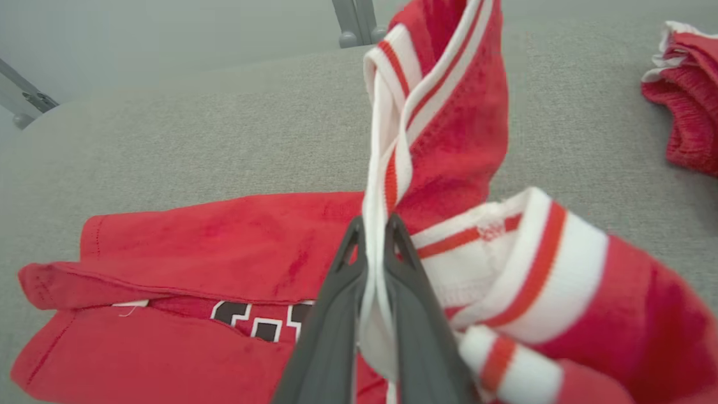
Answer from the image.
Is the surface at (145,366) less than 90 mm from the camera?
no
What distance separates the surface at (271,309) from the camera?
198 mm
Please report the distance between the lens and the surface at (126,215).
254 mm
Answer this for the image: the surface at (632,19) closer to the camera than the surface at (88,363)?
no
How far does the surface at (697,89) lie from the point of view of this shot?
185 mm
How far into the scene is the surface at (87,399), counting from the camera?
197 mm
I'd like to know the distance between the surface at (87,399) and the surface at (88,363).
22 mm
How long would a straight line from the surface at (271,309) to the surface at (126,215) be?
157 mm
